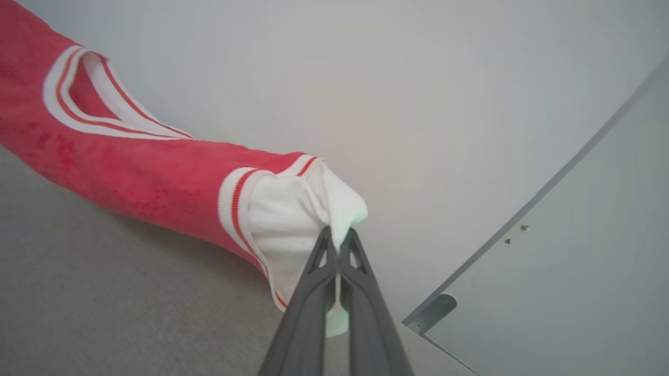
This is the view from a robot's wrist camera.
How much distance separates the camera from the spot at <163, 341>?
21.6 centimeters, roughly.

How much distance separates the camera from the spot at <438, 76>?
36.7 centimeters, roughly.

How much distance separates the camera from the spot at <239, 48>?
47.1 centimeters, roughly.

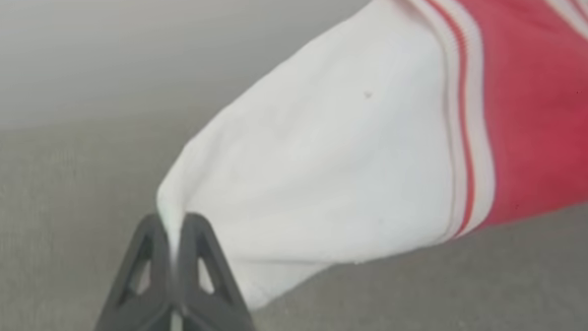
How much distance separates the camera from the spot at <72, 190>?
32.1 centimeters, roughly.

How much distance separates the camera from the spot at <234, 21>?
55.5 centimeters, roughly.

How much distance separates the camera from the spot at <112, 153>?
34.6 centimeters, roughly.

